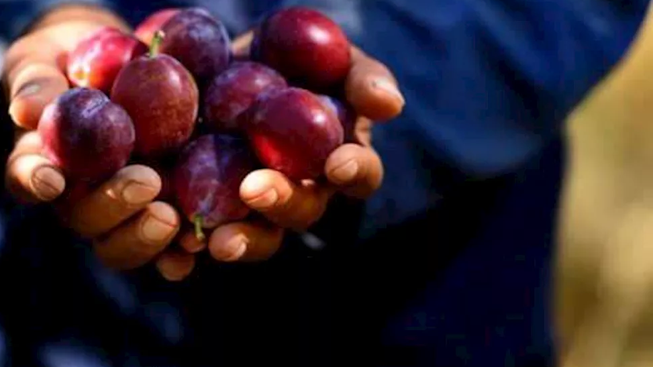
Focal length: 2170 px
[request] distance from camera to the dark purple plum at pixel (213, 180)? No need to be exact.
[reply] The camera sees the dark purple plum at pixel (213, 180) at a depth of 37 inches.
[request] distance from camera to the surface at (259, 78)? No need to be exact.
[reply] The camera sees the surface at (259, 78) at a depth of 39 inches.
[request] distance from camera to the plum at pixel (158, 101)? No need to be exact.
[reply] The camera sees the plum at pixel (158, 101) at a depth of 38 inches.
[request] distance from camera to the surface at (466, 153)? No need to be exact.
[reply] The camera sees the surface at (466, 153) at a depth of 42 inches.
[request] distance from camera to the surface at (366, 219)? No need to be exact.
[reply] The camera sees the surface at (366, 219) at a depth of 40 inches.
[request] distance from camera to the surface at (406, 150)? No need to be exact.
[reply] The camera sees the surface at (406, 150) at a depth of 41 inches.
